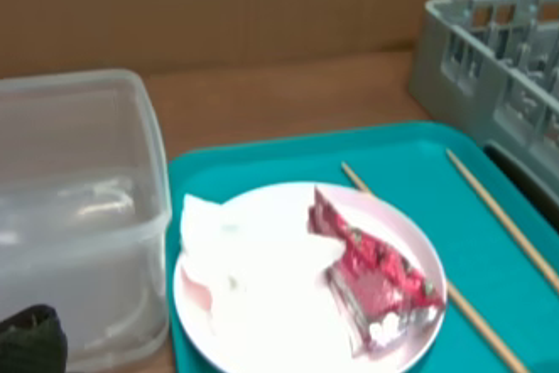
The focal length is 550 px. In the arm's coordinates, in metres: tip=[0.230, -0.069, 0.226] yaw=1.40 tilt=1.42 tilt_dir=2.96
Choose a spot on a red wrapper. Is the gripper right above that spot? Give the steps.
Red wrapper: at (385, 292)
Going straight down, the gripper lands: below the image
Gap right in the image ≈ 0.055 m
Gap up in the image ≈ 0.172 m
Image right, in the arm's axes = (cos(yaw), sin(yaw)) = (cos(1.40), sin(1.40)) = (0.170, 0.985)
Image up, in the arm's axes = (-sin(yaw), cos(yaw)) = (-0.985, 0.170)
Move = gap right · image right + gap up · image up = 0.055 · (0.170, 0.985) + 0.172 · (-0.985, 0.170) = (-0.160, 0.083) m
Goal = tip + move = (0.230, -0.069) + (-0.160, 0.083) = (0.070, 0.014) m
Distance to move = √((-0.160)² + 0.083²) = 0.180 m
Lined up (within 0.02 m)? 0.180 ≥ 0.02, so no
